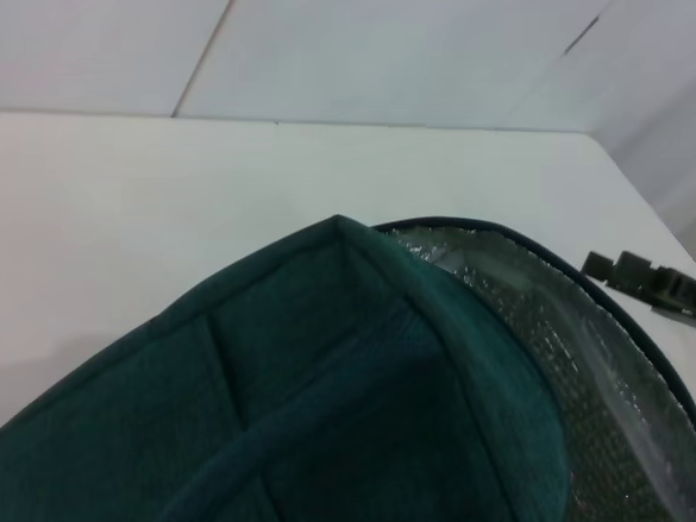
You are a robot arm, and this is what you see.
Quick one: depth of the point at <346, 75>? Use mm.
562 mm.
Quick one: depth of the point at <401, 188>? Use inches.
24.4 in.
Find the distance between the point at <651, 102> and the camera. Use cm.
92.8 cm.
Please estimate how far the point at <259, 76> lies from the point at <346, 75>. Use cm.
7.9 cm.
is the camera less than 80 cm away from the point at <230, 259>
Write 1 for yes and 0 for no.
1
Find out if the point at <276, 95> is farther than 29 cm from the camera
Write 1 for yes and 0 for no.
1
